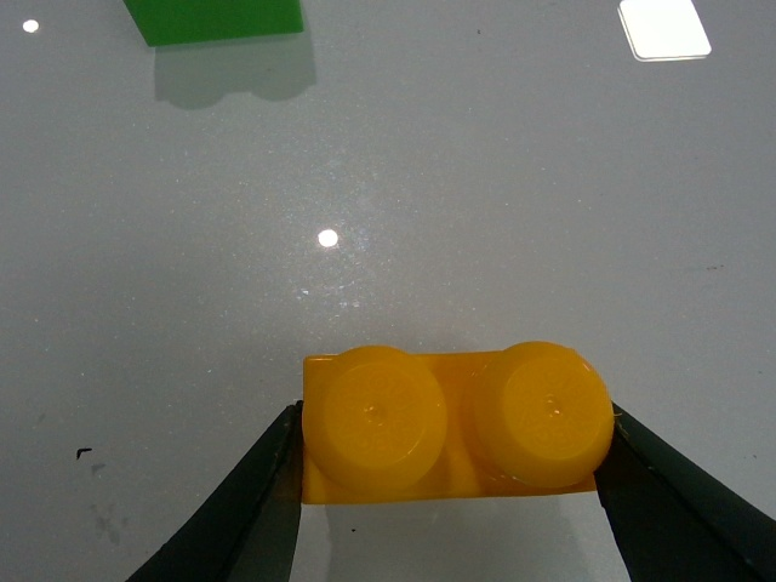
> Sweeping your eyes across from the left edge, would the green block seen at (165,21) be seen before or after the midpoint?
before
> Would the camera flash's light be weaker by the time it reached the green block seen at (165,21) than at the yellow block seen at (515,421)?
yes
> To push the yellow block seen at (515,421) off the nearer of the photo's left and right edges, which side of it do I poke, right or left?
left
